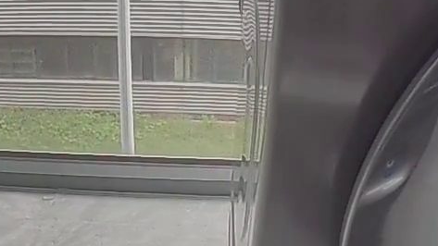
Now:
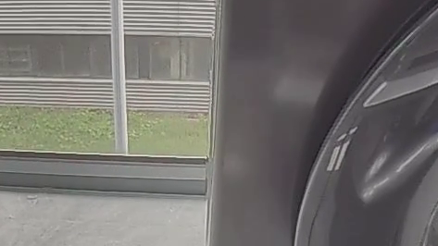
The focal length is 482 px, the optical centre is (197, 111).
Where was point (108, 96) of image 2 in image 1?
[114, 98]
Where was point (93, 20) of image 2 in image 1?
[100, 22]
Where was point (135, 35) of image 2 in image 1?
[141, 36]
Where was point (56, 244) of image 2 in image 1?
[72, 245]
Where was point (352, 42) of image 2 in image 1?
[394, 45]
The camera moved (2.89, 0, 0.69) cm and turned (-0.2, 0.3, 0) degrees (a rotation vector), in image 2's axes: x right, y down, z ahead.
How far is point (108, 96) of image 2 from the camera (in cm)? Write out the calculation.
Same point in image 1: (114, 98)
Lens distortion: small
With the camera's turn undone = (114, 98) rotated by (0.2, -0.3, 0) degrees = (111, 96)
Shift in x = 111 - 108 = 3 px, too small to triangulate
Estimated depth ≈ 112.1 cm
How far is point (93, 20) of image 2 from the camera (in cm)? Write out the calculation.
Same point in image 1: (100, 22)
Lens distortion: small
With the camera's turn undone = (100, 22) rotated by (0.2, -0.3, 0) degrees = (97, 20)
Shift in x = 97 - 93 = 4 px, too small to triangulate
Estimated depth ≈ 104.5 cm
